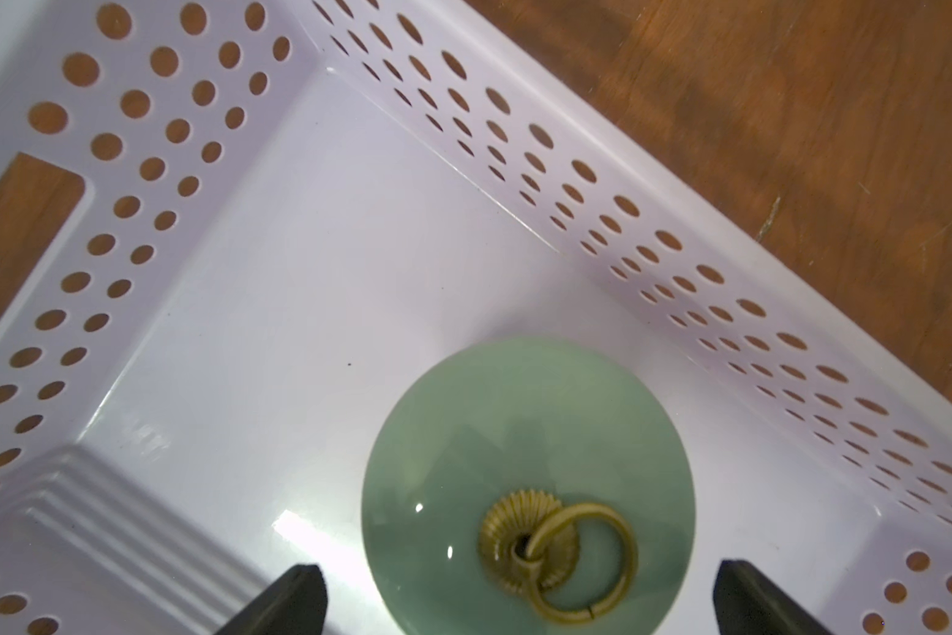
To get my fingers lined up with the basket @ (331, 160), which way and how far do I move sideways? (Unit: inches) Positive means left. 3.2
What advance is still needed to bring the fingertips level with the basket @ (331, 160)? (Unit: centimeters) 12.6
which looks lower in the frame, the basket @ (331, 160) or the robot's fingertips the robot's fingertips
